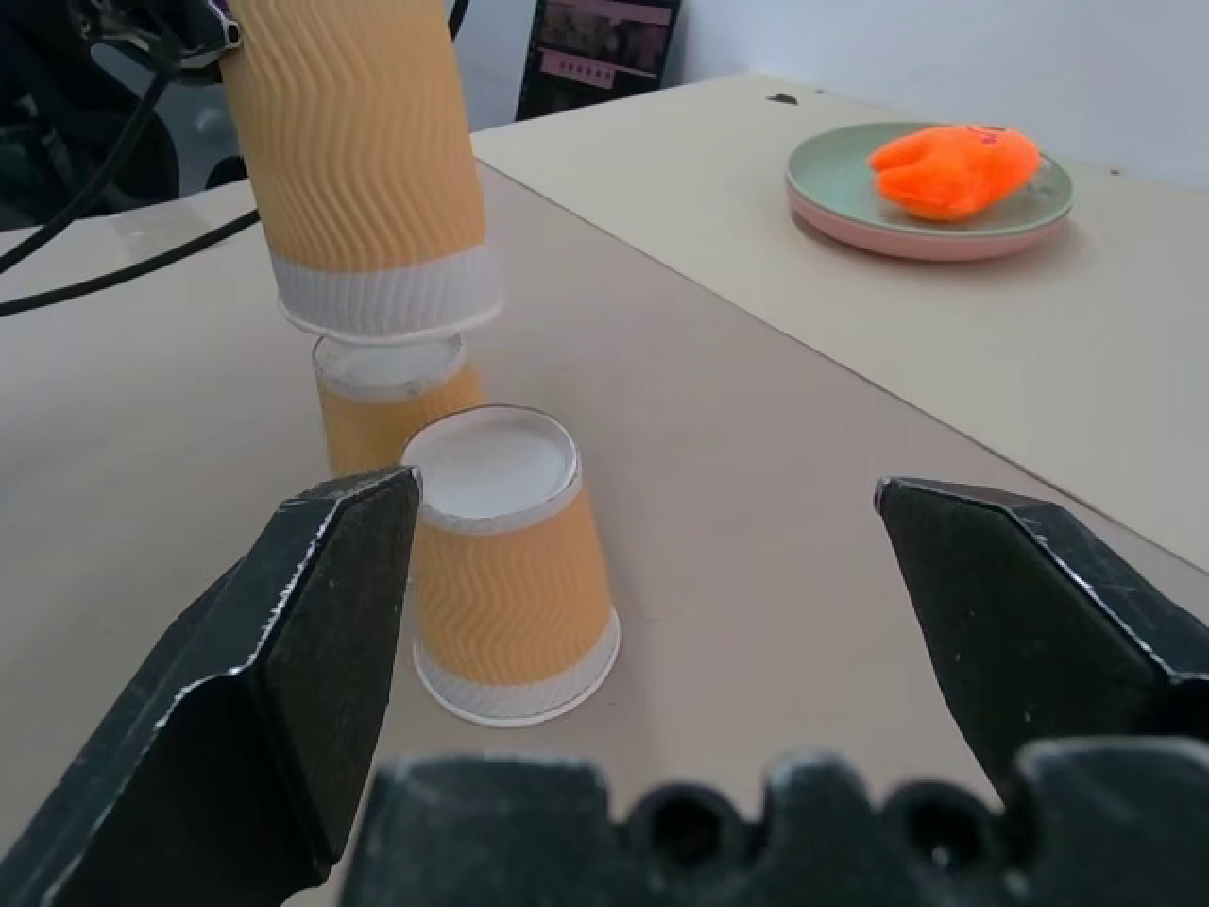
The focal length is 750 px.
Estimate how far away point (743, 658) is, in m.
0.265
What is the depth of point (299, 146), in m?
0.192
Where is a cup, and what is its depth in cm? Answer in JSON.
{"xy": [518, 641], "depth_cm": 22.0}
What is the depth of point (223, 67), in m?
0.192
